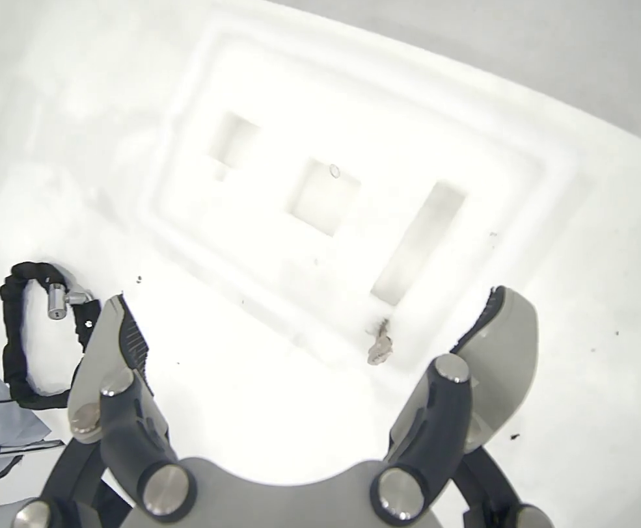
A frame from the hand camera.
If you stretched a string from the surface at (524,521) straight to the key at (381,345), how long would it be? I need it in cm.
Approximately 17.4 cm.
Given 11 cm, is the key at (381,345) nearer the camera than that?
Nope.
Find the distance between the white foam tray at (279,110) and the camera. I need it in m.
0.258 m from the camera.
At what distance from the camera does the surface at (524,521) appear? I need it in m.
It's about 0.067 m away.
